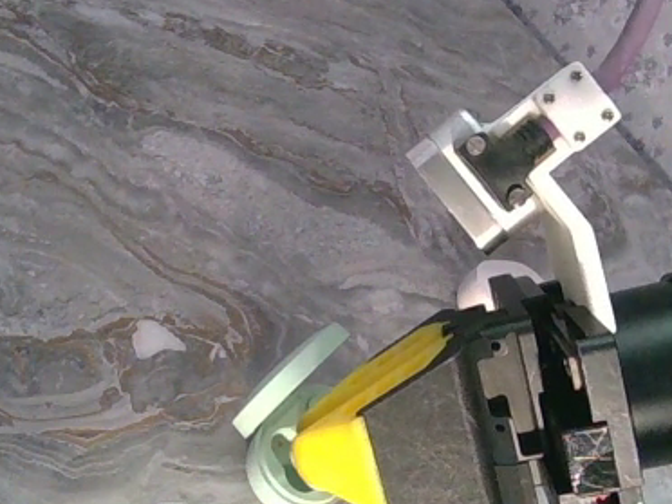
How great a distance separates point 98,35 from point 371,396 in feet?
0.917

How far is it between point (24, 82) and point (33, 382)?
0.541 feet

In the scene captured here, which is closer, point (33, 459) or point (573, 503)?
point (573, 503)

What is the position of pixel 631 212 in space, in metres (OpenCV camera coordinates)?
(0.255, -0.034, 0.616)

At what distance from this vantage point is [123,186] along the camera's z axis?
0.331m

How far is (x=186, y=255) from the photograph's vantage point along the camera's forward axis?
32.4 centimetres

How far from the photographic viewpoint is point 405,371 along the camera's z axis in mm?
221

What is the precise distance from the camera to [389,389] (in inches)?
8.54

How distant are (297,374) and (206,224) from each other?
0.407 feet

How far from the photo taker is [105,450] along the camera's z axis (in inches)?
9.64

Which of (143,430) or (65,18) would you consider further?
(65,18)

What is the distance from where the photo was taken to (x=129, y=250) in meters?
0.308

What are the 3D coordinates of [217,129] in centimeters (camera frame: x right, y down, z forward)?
(-6.6, -6.8, 39.5)

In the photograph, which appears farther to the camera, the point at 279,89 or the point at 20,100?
the point at 279,89

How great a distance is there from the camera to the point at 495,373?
0.693ft

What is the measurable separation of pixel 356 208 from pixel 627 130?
0.494 meters

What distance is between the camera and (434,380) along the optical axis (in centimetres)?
20.7

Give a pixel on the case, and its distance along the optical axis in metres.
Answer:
(282, 468), 0.255 metres
